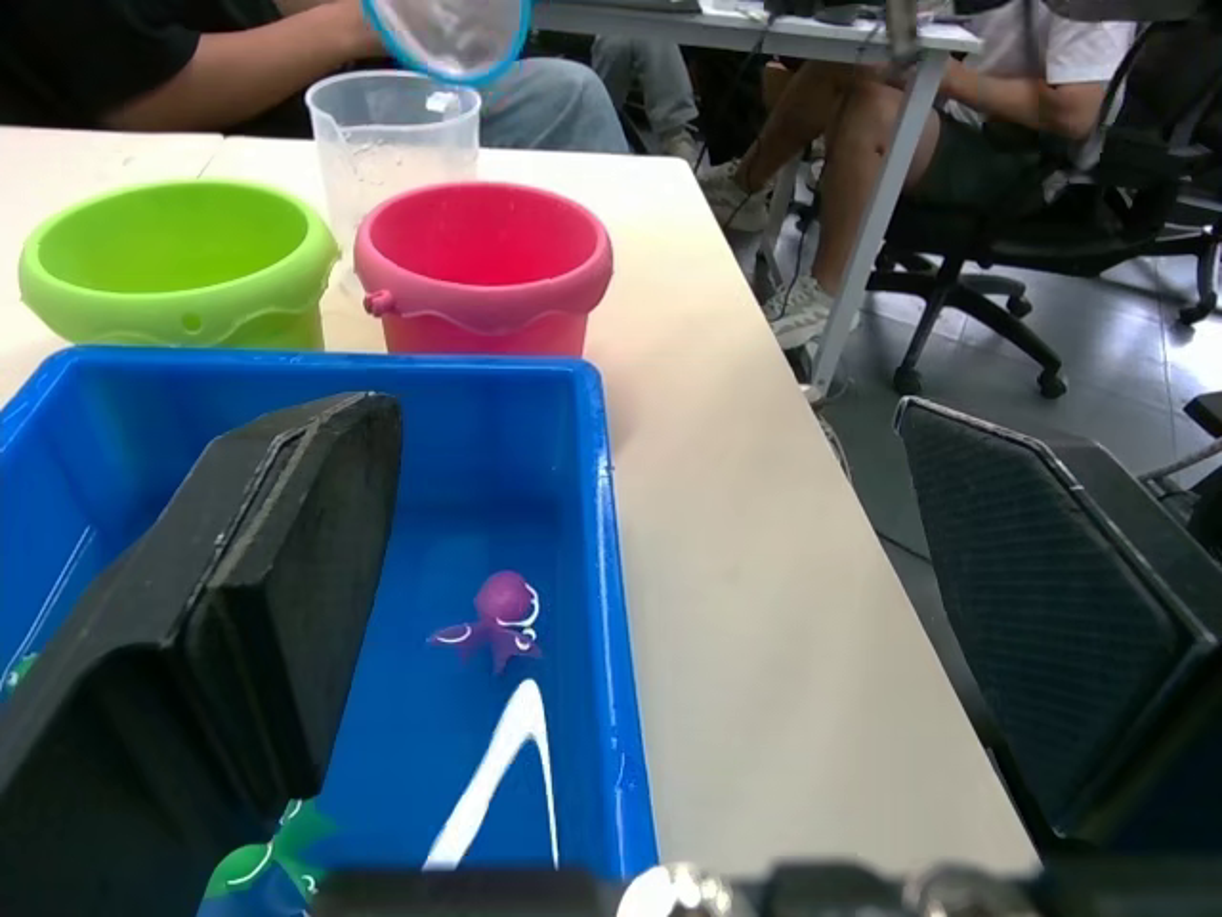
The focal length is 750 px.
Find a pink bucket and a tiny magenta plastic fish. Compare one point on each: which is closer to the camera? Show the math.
Pink bucket: at (472, 266), depth ≈ 37.4 cm
Tiny magenta plastic fish: at (506, 602), depth ≈ 24.9 cm
Comparison: 24.9 < 37.4
Answer: tiny magenta plastic fish
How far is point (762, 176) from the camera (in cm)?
171.7
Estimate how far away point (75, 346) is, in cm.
26.3
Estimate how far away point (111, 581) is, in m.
0.06
